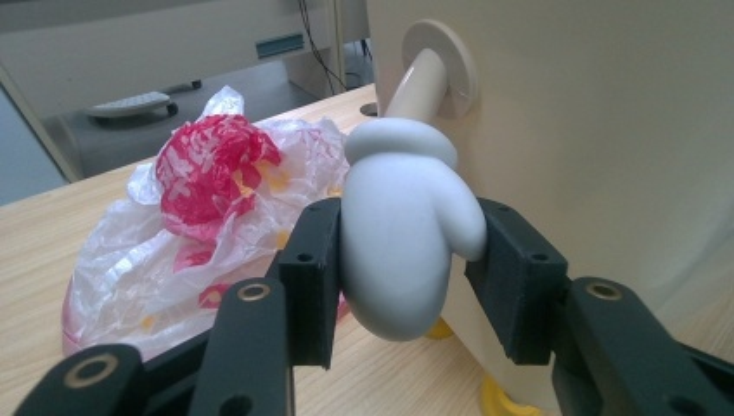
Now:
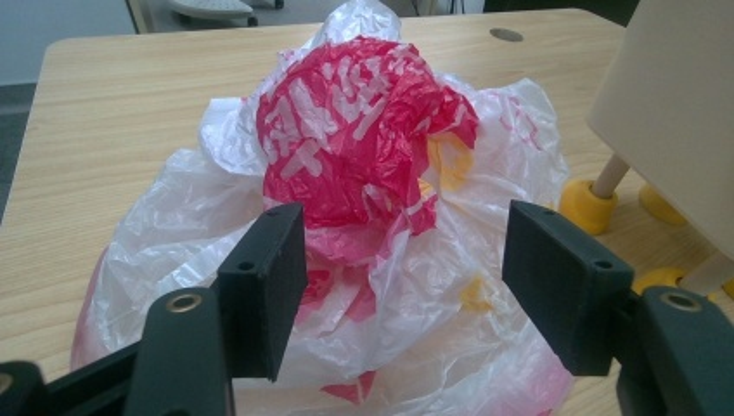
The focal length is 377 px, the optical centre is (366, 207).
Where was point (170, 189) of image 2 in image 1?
moved
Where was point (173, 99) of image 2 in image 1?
[26, 284]
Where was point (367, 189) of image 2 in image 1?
moved
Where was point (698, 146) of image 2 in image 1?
[451, 289]
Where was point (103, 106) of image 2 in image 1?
out of view
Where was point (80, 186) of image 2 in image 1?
out of view
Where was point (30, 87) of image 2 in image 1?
out of view
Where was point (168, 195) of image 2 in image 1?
moved
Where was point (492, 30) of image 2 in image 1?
[364, 105]
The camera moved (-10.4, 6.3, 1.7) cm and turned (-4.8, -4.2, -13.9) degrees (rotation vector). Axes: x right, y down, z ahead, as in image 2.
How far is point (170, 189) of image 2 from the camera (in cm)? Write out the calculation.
In image 1: it moved, so can't triangulate
Depth ≈ 18.0 cm
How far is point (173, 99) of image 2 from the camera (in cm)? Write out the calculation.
In image 1: (26, 284)
Lens distortion: small
Without the rotation = (26, 284) rotated by (4.8, 4.2, 13.9) degrees = (70, 173)
Parallax in x = 70 − 173 = -103 px
Pixels from centre = 70 − 366 = -296 px
Depth = (focal length × move right − pixels from centre × move ahead) ÷ parallax = (377 × (-10.4) − (-296) × 1.7) ÷ (-103) = (-3920.8 − (-503.2)) ÷ (-103) = -3417.6 ÷ (-103) = 33.2 cm
